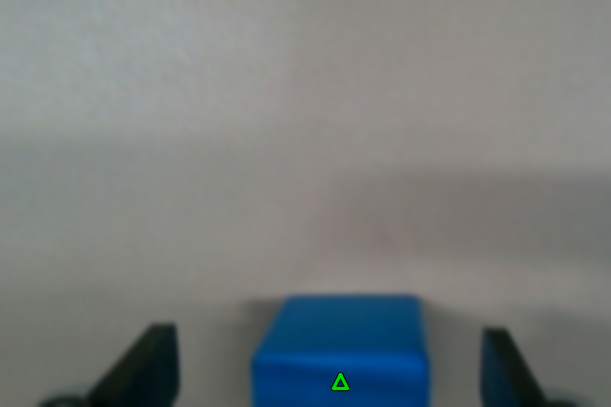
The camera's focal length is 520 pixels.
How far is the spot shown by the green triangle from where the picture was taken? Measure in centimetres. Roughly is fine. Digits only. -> 14
